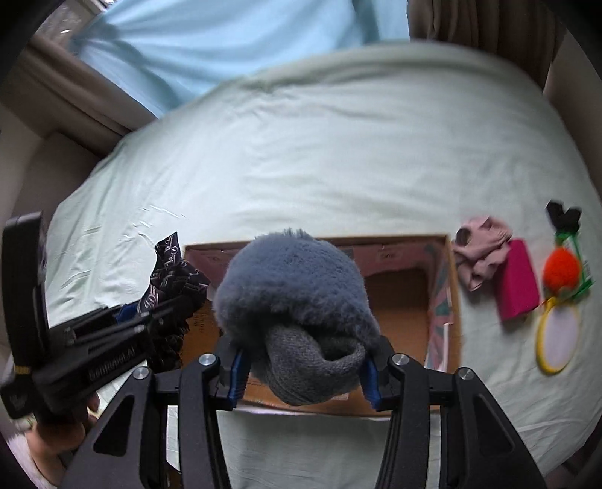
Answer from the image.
Q: Find any box and give the pixel. Not visible? Then just say "null".
A: (444, 301)
Q: Distance of the grey fuzzy hat from the lens? Not visible? Then just say "null".
A: about 8.1 cm
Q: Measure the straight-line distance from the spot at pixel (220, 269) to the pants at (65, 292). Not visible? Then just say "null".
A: null
